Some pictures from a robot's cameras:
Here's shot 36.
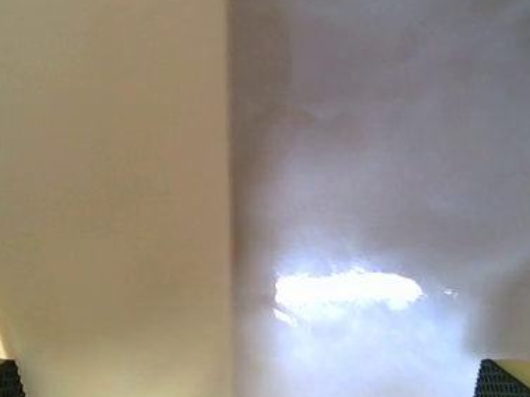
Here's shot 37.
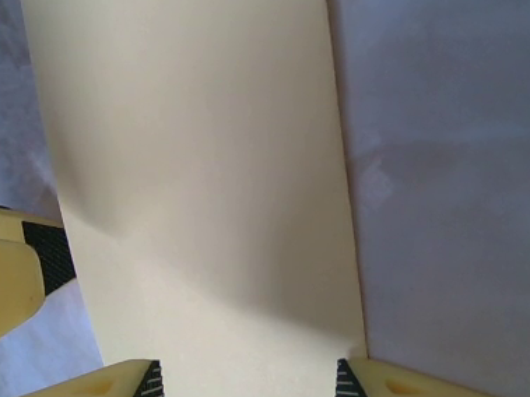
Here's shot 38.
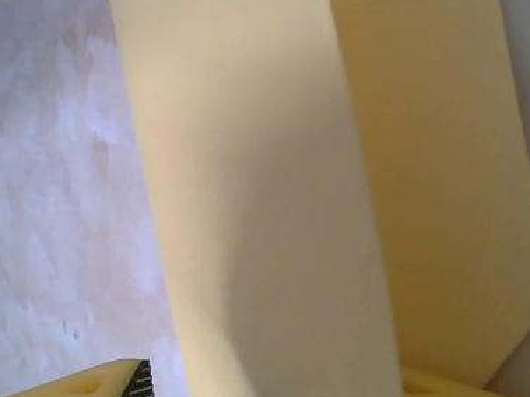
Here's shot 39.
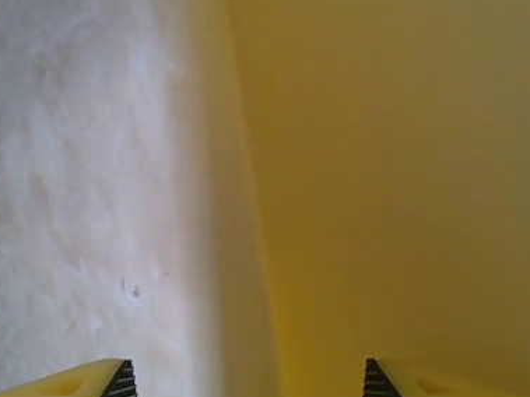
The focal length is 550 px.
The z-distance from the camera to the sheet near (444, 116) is 94 mm.
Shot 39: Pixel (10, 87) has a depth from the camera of 263 mm.
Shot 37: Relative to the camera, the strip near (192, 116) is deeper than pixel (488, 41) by 42 mm.
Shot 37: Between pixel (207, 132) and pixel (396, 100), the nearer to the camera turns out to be pixel (396, 100).
